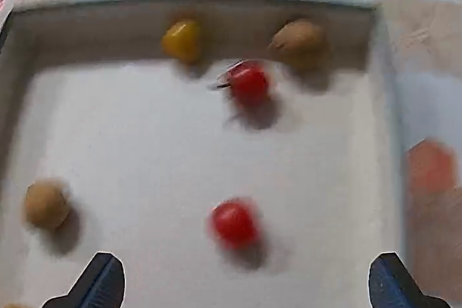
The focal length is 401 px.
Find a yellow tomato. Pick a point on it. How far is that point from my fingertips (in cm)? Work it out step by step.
Where the fingertips would meet: at (245, 255), depth ≈ 13.1 cm
Yellow tomato: at (181, 38), depth ≈ 19.9 cm
Forward = object depth − fingertip depth = 19.9 − 13.1 = 6.8 cm
Right of the fingertips ≈ -3.3 cm
Down from the fingertips ≈ -9.3 cm
Total distance = √(forward² + right² + down²) = √(6.8² + (-3.3)² + (-9.3)²) = 12.0 cm
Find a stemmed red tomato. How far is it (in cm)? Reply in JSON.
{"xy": [248, 83], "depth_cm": 19.2}
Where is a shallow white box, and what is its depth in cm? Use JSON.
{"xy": [385, 124], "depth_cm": 17.7}
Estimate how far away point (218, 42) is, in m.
0.22
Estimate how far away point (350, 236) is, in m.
0.18
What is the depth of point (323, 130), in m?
0.20
